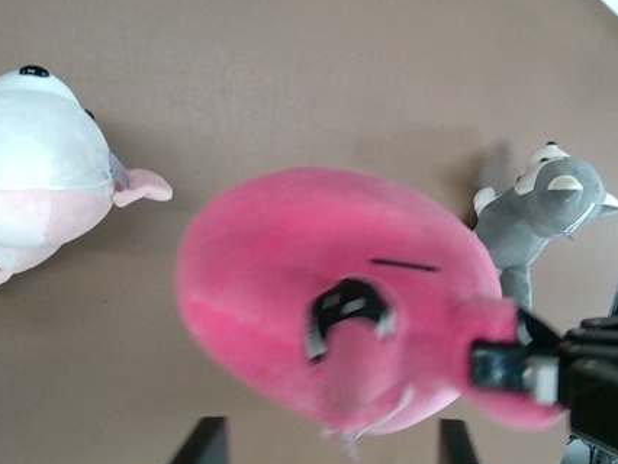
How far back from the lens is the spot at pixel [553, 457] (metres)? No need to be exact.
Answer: 1.11
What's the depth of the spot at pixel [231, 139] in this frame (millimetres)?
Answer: 582
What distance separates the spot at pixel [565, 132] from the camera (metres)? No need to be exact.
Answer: 0.90
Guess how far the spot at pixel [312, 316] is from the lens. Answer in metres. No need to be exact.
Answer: 0.32
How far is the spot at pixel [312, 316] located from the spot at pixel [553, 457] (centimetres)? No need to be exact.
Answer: 104
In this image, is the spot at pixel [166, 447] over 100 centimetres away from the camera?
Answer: No.
